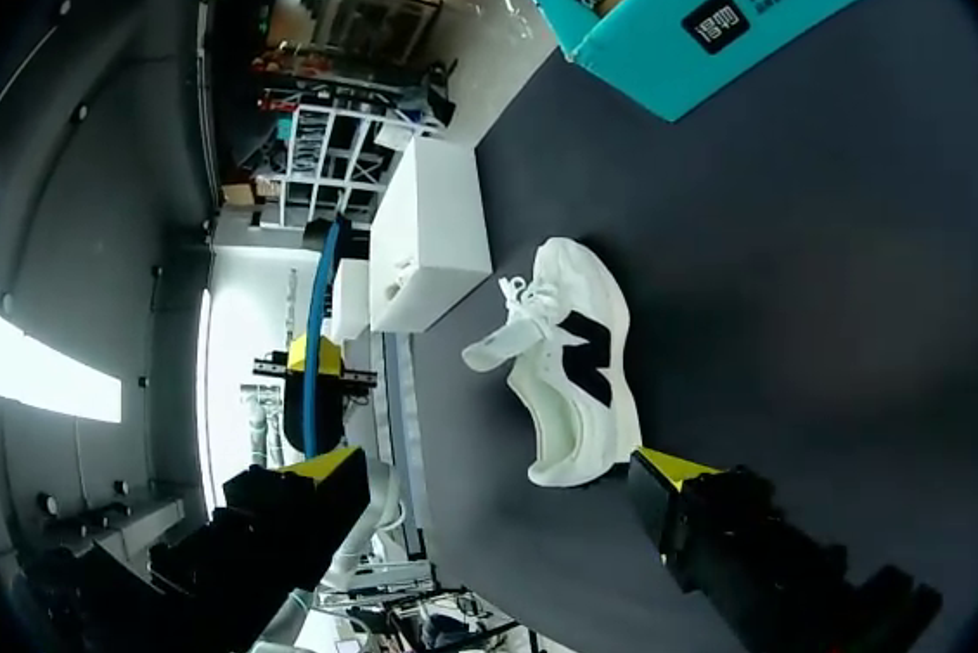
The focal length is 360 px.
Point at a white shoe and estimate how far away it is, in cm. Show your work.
Location: (563, 335)
Opposite edges: (517, 279), (618, 461)
Size in the image = sqrt((618 - 517)**2 + (461 - 279)**2) = 208 px
True size ~ 23.3 cm
Depth = focal length * true size / size in the image = 360 * 23.3 / 208 = 40.3 cm
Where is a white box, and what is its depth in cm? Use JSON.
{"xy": [428, 248], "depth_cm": 58.6}
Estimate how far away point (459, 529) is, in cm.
75.0
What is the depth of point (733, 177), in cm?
27.4
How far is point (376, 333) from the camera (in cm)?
149.4
